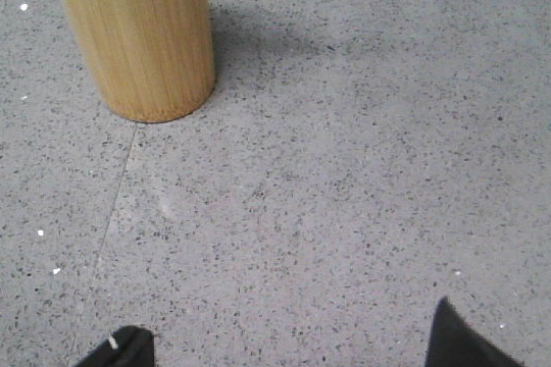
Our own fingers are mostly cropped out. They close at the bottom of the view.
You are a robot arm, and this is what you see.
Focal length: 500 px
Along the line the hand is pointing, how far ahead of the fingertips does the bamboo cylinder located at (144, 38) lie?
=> 0.192 meters in the pointing direction.
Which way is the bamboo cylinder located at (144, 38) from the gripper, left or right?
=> Should be left.
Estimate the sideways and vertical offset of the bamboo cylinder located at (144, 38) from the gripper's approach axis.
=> You'd move 0.077 meters to the left and 0.067 meters up.
